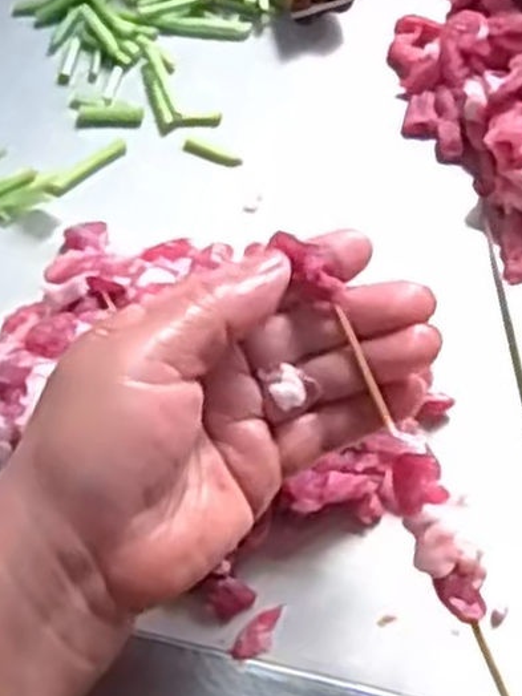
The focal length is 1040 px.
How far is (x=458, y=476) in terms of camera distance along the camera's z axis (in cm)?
41.4

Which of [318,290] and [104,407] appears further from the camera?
[318,290]

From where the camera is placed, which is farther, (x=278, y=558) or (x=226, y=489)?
(x=278, y=558)

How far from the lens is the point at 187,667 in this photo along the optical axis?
14.98 inches

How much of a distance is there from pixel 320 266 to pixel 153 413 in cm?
7.5

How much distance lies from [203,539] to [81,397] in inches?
2.37

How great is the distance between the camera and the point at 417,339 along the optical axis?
1.104 ft

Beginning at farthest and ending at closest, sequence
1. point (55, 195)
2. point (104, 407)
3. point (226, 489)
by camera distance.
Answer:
1. point (55, 195)
2. point (226, 489)
3. point (104, 407)

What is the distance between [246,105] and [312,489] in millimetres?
202

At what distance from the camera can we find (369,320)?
1.106ft

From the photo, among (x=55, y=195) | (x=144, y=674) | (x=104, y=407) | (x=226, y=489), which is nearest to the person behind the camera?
(x=104, y=407)

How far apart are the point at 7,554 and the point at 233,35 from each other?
0.313m

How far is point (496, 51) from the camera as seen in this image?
1.555 ft

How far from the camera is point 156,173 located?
478mm

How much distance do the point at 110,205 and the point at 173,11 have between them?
11.8 cm

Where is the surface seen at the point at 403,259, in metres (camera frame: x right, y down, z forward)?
(0.062, -0.039, 0.454)

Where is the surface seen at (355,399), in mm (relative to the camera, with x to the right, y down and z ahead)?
(31, 17, 346)

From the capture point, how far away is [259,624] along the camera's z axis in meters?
0.388

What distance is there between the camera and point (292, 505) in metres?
0.388

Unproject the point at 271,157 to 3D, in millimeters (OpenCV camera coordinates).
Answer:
(5, -89, 483)

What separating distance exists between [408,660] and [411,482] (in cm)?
9.1

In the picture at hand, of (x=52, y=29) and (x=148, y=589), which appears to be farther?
(x=52, y=29)

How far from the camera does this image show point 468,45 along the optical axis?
0.481m
